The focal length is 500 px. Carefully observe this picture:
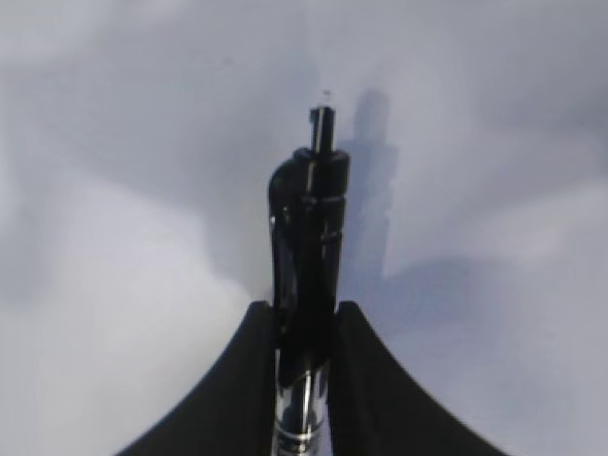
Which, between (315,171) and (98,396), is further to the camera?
(98,396)

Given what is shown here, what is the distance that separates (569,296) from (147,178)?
0.106m

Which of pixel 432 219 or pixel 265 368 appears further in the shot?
pixel 432 219

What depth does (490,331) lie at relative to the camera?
0.429 ft

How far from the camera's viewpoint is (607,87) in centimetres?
10.6

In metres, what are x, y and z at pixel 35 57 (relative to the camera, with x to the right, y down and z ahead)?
(-0.058, -0.037, 0.109)

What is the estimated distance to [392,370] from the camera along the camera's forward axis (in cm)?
8.7

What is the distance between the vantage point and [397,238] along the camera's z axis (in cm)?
12.2

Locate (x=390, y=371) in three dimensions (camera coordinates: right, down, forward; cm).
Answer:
(1.5, 2.4, 8.7)

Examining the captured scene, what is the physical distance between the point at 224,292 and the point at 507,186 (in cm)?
7.3

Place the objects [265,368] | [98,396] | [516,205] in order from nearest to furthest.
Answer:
[265,368] → [516,205] → [98,396]

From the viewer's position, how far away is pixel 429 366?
5.34 inches

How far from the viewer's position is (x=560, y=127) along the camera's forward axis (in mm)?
110

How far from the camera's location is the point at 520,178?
0.115 m

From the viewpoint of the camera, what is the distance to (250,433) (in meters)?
0.069

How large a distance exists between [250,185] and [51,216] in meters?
0.050

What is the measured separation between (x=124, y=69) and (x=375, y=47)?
0.054 metres

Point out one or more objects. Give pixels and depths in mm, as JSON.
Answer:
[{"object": "pen", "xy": [308, 220], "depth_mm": 98}]
